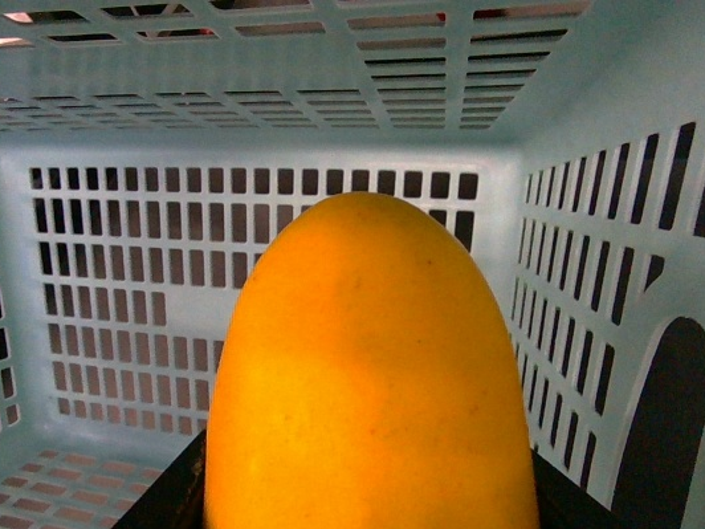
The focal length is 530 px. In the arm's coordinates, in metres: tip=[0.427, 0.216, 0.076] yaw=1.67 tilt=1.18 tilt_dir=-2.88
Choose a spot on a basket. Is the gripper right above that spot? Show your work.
Basket: pixel (93, 165)
Going straight down, the gripper lands at: (339, 442)
Gap right in the picture ≈ -0.160 m
Gap up in the picture ≈ 0.219 m
Picture right, in the arm's axes = (cos(yaw), sin(yaw)) = (cos(1.67), sin(1.67)) = (-0.099, 0.995)
Picture up, in the arm's axes = (-sin(yaw), cos(yaw)) = (-0.995, -0.099)
Move = gap right × picture right + gap up × picture up = -0.160 × (-0.099, 0.995) + 0.219 × (-0.995, -0.099) = (-0.202, -0.181) m
Target = tip + move = (0.427, 0.216) + (-0.202, -0.181) = (0.225, 0.035) m
Distance to move = √((-0.202)² + (-0.181)²) = 0.271 m
Lined up (within 0.02 m)? 0.271 ≥ 0.02, so no
